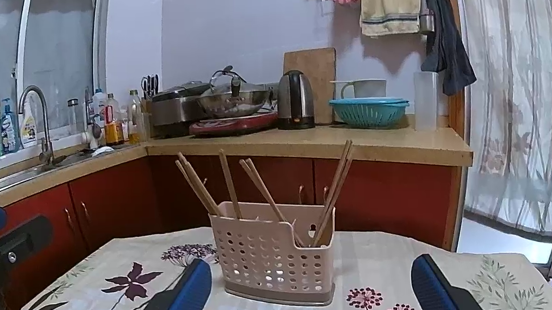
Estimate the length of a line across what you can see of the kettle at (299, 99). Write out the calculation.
Physical size ~ 13.6 cm
Opposite edges: (277, 99), (313, 99)
Size in the image = 313 - 277 = 36 px
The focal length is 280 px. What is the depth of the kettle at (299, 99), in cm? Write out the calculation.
Distance from the camera = focal length * physical size / size in the image = 280 * 13.6 / 36 = 105.8 cm
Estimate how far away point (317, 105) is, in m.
1.191
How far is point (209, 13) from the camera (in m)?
1.340
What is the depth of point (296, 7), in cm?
116.4
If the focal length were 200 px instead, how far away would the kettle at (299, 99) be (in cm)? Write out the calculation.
Distance from the camera = focal length * physical size / size in the image = 200 * 13.6 / 36 = 75.6 cm
